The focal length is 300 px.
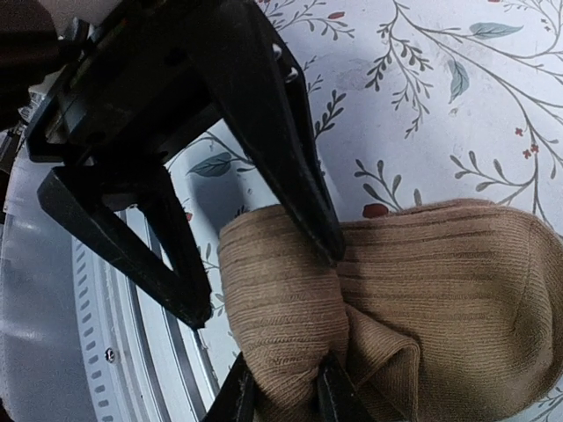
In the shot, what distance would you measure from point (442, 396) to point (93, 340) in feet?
0.716

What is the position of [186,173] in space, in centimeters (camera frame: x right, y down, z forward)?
(-6.0, -2.2, 17.7)

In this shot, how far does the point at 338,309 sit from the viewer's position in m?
0.086

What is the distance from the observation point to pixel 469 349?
0.243 feet

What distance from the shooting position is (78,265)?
8.29 inches

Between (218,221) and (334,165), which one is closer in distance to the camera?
(334,165)

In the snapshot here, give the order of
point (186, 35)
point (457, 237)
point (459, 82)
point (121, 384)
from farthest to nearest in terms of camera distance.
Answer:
point (121, 384)
point (459, 82)
point (457, 237)
point (186, 35)

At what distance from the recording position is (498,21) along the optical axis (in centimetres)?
11.0

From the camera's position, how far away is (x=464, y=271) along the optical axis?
83 mm

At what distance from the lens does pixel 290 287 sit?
0.084 m

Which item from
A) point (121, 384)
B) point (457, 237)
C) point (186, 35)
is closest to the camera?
point (186, 35)

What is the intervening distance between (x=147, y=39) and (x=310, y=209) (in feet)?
0.209

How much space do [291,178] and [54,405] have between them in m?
0.315

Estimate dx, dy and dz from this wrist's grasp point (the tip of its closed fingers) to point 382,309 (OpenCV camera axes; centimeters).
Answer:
(3.3, -1.8, 0.2)

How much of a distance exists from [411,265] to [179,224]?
0.314 feet

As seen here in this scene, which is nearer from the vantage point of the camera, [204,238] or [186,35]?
[186,35]

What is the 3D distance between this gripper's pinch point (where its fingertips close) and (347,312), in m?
0.027

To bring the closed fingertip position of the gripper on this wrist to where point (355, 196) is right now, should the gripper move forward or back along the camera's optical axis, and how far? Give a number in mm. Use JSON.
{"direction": "forward", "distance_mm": 29}

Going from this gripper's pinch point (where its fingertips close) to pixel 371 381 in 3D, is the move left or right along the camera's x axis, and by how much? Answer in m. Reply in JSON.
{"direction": "right", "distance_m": 0.029}

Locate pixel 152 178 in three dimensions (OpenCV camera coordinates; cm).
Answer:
(-6.0, -1.4, 12.9)

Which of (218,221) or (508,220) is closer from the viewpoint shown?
(508,220)

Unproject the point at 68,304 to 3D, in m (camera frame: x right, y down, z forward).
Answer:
(-0.187, 0.083, 0.206)

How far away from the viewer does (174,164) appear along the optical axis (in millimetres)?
185

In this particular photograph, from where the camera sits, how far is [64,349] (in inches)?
7.65

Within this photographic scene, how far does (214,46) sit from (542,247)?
0.112 m

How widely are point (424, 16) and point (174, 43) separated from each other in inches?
5.57

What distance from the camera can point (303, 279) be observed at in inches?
3.35
